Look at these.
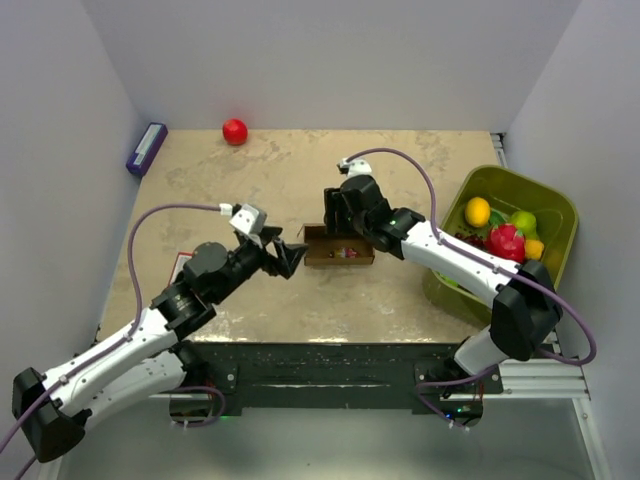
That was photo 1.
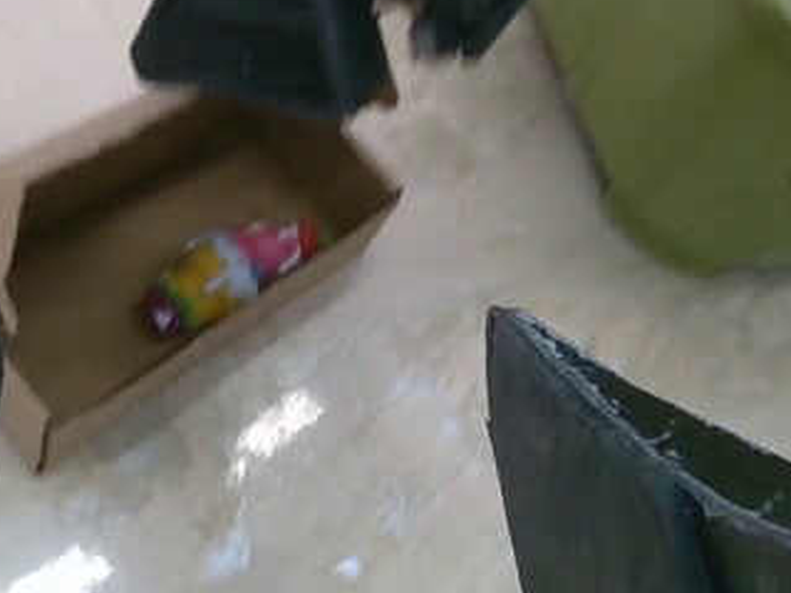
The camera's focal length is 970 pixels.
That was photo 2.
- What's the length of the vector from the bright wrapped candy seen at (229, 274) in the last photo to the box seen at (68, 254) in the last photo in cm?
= 7.6
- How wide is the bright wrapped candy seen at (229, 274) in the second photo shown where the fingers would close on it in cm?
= 3.3
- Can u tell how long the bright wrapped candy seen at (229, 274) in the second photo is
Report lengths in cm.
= 7.2
